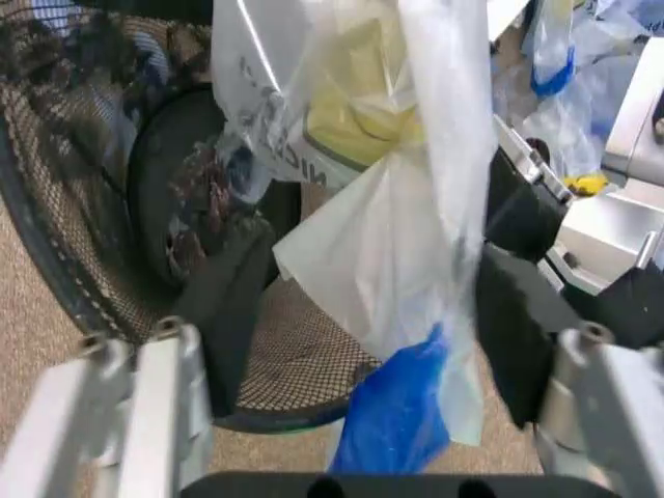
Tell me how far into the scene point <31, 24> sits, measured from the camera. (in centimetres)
39.5 cm

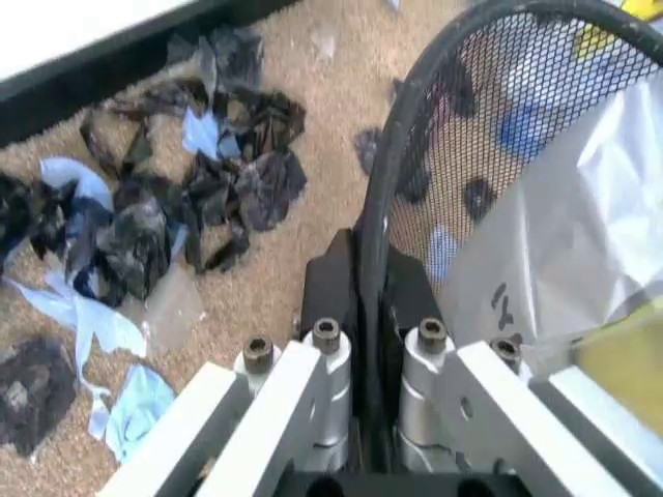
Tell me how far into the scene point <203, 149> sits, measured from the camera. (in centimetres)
35.1 cm

